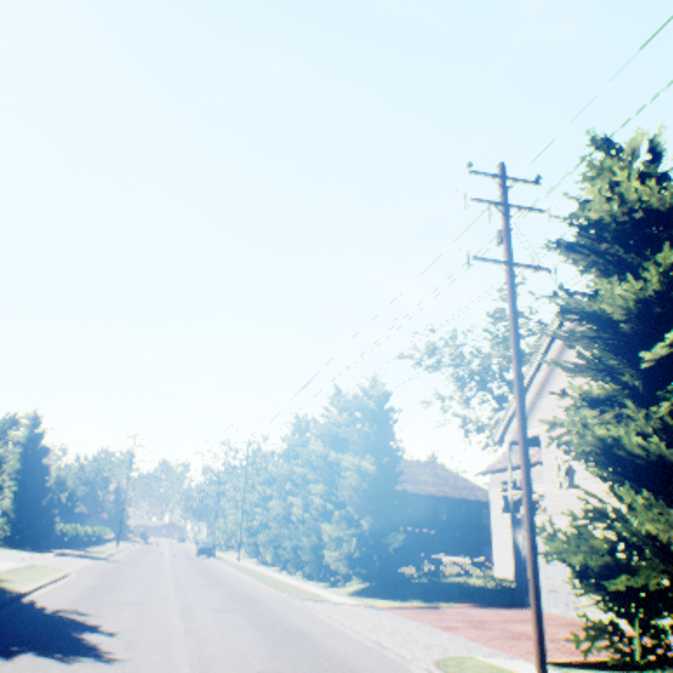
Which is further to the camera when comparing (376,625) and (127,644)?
(376,625)

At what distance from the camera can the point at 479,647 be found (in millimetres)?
14950

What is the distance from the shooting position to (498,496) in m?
35.7

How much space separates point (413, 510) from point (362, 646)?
5058 centimetres

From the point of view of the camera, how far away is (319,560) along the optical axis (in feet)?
105

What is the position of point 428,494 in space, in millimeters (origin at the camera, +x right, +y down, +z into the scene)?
(9315, 17191, 62584)

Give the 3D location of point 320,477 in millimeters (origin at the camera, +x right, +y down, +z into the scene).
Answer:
(-1209, 8466, 33547)

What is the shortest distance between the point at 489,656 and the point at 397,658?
2486 millimetres

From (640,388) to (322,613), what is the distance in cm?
1201

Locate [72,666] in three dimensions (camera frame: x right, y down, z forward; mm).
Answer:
(-4029, 5024, 7923)

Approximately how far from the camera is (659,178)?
1462 cm

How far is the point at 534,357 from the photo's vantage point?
24.7 m

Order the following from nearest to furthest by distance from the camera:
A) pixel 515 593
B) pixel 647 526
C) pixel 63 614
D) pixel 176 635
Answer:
pixel 647 526, pixel 176 635, pixel 63 614, pixel 515 593

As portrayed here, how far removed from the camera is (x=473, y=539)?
62.6 meters

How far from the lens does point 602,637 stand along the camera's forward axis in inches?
443

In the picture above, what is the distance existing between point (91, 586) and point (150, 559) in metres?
24.9

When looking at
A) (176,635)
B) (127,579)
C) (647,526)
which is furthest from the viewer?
(127,579)

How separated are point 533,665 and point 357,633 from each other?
13.6 feet

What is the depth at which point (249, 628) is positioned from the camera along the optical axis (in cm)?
1350

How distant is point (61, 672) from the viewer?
7569 millimetres

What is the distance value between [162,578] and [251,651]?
1658cm

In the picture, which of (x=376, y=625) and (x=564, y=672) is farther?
(x=376, y=625)

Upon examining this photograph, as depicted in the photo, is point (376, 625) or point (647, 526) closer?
point (647, 526)
